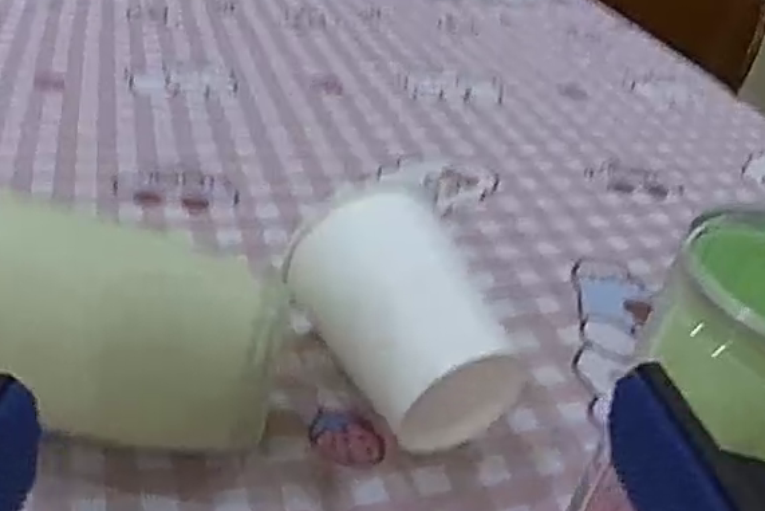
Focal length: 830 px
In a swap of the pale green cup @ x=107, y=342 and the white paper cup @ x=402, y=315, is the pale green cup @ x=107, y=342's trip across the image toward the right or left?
right
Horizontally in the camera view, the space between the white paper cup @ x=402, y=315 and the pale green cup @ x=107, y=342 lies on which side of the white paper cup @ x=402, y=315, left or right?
left
